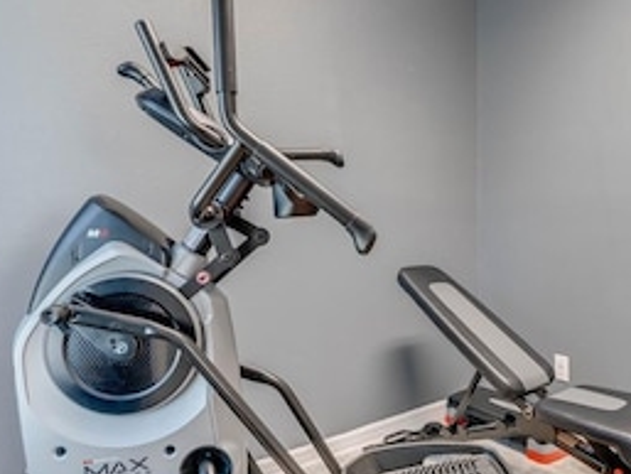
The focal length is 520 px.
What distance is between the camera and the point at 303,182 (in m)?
1.06

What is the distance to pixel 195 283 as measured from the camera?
130 centimetres

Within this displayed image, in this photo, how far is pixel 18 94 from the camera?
1.89 metres

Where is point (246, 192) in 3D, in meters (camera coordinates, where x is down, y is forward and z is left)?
(-0.10, 1.24, 0.13)

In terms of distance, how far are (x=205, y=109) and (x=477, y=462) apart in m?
1.12

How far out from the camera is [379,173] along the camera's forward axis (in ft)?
8.20

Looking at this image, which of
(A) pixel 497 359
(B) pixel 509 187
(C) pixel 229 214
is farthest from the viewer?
(B) pixel 509 187

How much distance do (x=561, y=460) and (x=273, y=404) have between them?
1.26 meters

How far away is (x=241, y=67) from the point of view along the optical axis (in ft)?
7.20

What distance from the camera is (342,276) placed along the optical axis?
2.43 metres

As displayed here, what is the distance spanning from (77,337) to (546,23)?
7.58ft

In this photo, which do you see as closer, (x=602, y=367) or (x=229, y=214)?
(x=229, y=214)

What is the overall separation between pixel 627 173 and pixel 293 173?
1.69m

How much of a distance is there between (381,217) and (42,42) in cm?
143

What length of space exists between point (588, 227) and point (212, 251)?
66.0 inches

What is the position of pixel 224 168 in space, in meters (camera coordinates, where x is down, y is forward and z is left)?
(-0.15, 1.21, 0.17)

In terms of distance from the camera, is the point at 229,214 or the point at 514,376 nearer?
the point at 229,214

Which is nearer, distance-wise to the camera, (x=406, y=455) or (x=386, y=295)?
(x=406, y=455)

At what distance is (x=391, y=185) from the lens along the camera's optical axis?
8.32 ft

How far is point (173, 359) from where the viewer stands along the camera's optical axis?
132 cm

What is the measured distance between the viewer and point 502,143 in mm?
2607

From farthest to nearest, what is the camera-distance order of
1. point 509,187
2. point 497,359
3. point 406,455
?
point 509,187 → point 497,359 → point 406,455

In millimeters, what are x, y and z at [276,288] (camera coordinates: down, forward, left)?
(209, 2294, 113)
